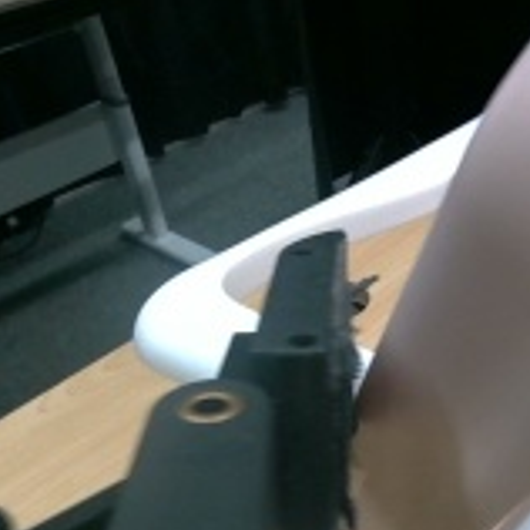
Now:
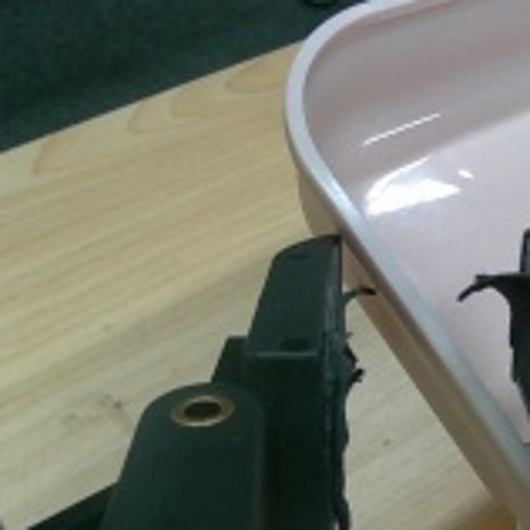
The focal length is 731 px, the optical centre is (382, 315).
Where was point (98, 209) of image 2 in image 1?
[18, 467]
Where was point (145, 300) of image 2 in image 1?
[51, 514]
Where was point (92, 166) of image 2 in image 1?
[13, 441]
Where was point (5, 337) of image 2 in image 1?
out of view
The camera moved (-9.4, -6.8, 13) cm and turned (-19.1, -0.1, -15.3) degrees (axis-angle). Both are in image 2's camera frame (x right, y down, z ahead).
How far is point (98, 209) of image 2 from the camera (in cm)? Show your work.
Same point in image 1: (18, 467)
Lens distortion: small
Corrected for the turn = (18, 467) rotated by (19.1, 0.1, 15.3) degrees = (22, 121)
Disparity in y = 121 − 209 = -88 px
Pixels from centre = 121 − 315 = -194 px
Depth = (focal length × move down − pixels from centre × move ahead) / disparity = (731 × (-6.8) − (-194) × 13) / (-88) = (-4970.8 − (-2522)) / (-88) = -2448.8 / (-88) = 27.8 cm
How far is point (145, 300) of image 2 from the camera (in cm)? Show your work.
Same point in image 1: (51, 514)
Lens distortion: small
Corrected for the turn = (51, 514) rotated by (19.1, 0.1, 15.3) degrees = (49, 176)
Disparity in y = 176 − 300 = -124 px
Pixels from centre = 176 − 315 = -139 px
Depth = (focal length × move down − pixels from centre × move ahead) / disparity = (731 × (-6.8) − (-139) × 13) / (-124) = (-4970.8 − (-1807)) / (-124) = -3163.8 / (-124) = 25.5 cm
